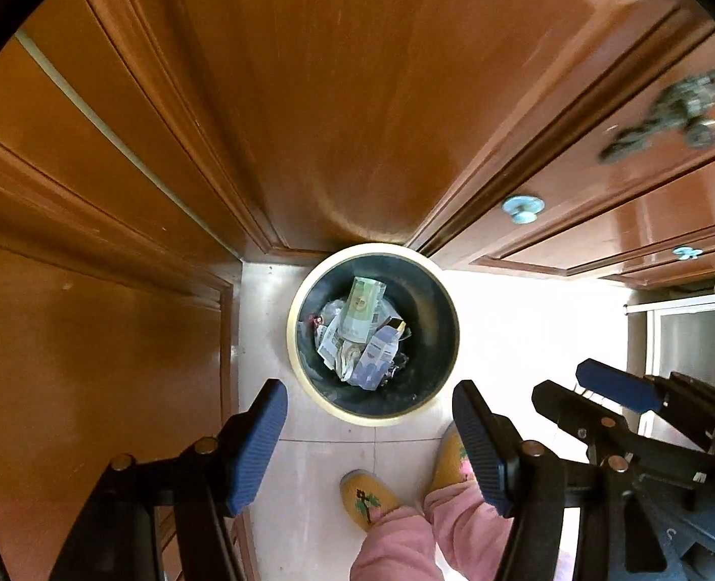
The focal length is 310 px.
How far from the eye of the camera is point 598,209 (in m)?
0.27

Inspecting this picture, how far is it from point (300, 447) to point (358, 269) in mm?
401

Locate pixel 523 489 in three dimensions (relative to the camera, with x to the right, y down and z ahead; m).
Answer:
(0.044, 0.052, 0.061)

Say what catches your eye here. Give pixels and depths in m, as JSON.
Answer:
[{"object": "white-and-lilac carton", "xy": [377, 360], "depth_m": 0.505}, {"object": "green packet", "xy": [362, 307], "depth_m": 0.507}, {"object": "round bin", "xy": [293, 336], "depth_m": 0.384}]

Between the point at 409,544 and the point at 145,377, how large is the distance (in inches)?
19.84

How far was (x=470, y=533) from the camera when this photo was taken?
1.252 ft

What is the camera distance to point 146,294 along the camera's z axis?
0.24 m

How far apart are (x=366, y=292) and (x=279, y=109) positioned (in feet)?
1.22

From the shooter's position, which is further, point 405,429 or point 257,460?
point 405,429

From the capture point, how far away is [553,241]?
38.5 centimetres

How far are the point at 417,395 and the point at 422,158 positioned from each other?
13.04 inches

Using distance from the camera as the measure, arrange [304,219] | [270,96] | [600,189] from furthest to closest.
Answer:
[304,219] > [600,189] > [270,96]

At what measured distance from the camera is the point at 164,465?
68 millimetres

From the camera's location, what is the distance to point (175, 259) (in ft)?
0.98

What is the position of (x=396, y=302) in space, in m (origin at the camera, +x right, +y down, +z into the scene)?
(0.072, 0.022, 0.570)

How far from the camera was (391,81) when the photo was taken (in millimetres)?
135

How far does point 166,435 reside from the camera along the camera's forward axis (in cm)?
25.7

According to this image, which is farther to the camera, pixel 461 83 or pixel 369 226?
pixel 369 226
